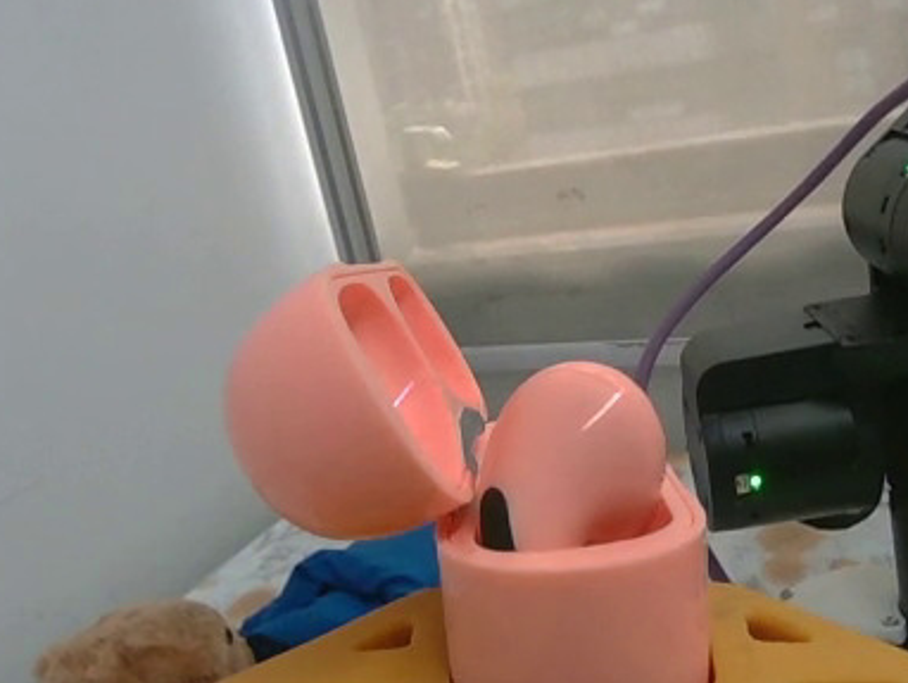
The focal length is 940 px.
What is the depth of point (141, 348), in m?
0.76
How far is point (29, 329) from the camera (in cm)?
68.1
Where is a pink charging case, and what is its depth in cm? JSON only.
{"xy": [355, 405], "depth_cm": 6.6}
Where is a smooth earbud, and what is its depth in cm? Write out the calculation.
Location: (571, 458)
Opposite edges: (480, 461), (665, 449)
Span in the image = √((665 - 480)² + (461 - 449)²) = 185 px
Real span ≈ 1.5 cm
Distance from the camera = focal length · real span / span in the image = 940 · 1.5 / 185 = 7.6 cm
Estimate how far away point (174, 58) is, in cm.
80.5
